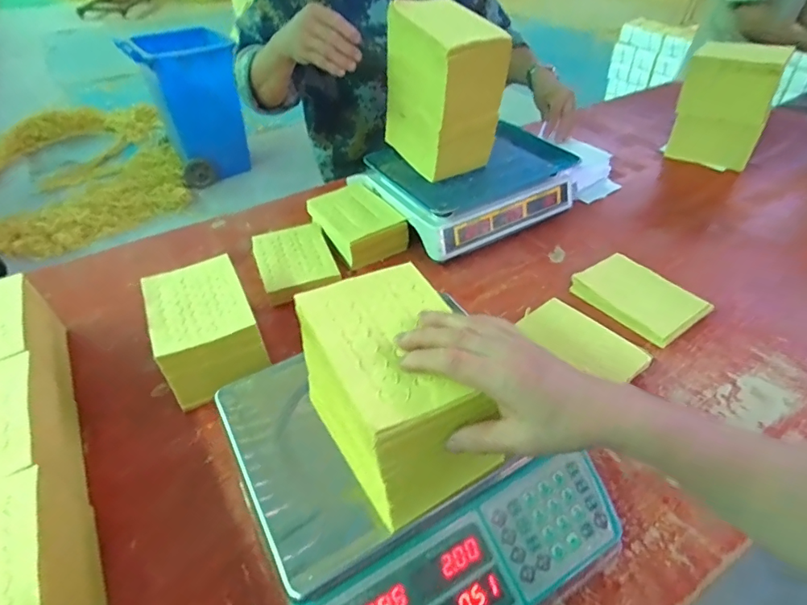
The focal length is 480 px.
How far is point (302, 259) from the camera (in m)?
0.784
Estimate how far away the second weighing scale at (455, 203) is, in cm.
89.0
